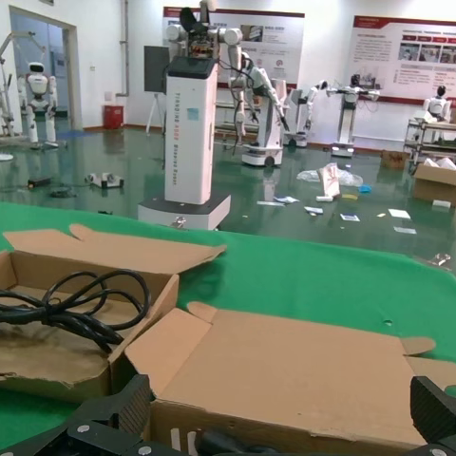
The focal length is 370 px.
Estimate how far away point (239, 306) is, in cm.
52.9
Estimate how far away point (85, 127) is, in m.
6.644
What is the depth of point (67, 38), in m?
6.158
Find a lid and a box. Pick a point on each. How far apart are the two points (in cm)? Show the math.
Lid: at (109, 249), depth ≈ 60.8 cm
Box: at (35, 358), depth ≈ 39.1 cm
Gap across the image ≈ 10.5 cm
Depth gap = 60.8 - 39.1 = 21.7 cm
Total distance = √(gap across the image² + depth gap²) = √(10.5² + 21.7²) = 24.1 cm
